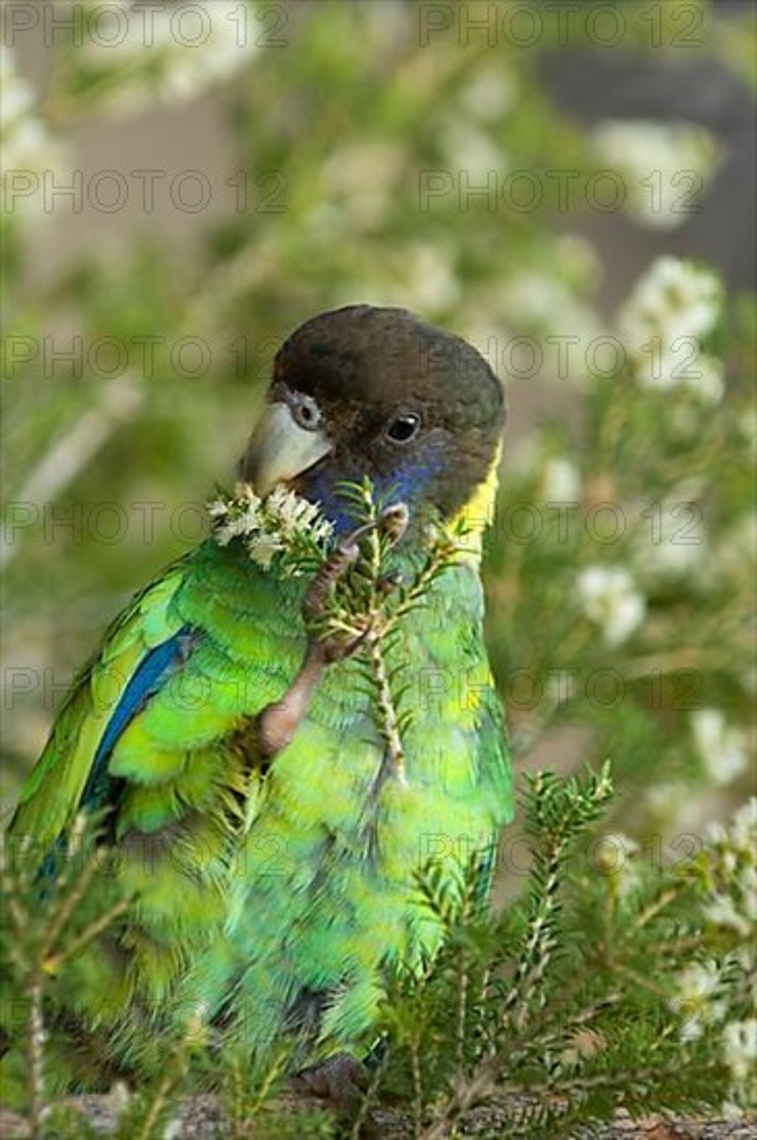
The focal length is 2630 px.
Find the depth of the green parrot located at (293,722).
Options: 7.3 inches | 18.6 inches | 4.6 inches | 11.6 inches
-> 18.6 inches
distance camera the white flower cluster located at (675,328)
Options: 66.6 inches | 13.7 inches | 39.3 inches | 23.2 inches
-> 23.2 inches
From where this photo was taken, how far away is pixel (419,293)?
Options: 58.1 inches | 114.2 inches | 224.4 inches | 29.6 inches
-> 29.6 inches
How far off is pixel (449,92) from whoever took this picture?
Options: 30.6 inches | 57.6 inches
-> 30.6 inches
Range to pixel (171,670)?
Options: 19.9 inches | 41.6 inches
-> 19.9 inches
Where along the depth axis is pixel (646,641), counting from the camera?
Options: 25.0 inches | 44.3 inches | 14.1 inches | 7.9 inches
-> 25.0 inches
